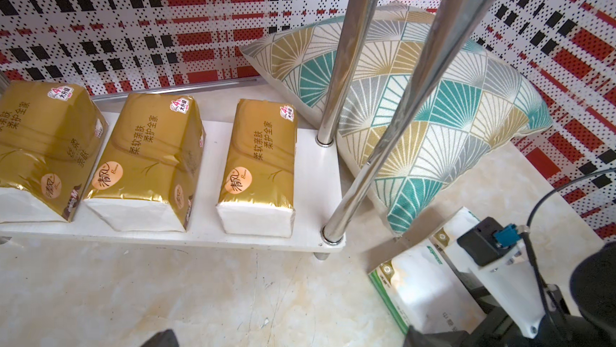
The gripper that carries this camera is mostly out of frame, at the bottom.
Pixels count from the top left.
Only counting the approach direction, the teal-and-gold fan-patterned pillow at x=485, y=106 is forward of the fingertip plane by 0.307 m.
In the eye-in-hand camera, the up/down gap between the gripper's aim and the teal-and-gold fan-patterned pillow at x=485, y=106 is 0.053 m up.
Projected onto the approach axis, the distance from the fingertips to the chrome leg at x=461, y=11 comes to 0.065 m.
Relative to where the gripper currently aims, the chrome leg at x=461, y=11 lies 0.076 m right and 0.112 m up.
From the hand's current position, the teal-and-gold fan-patterned pillow at x=485, y=106 is to the right.
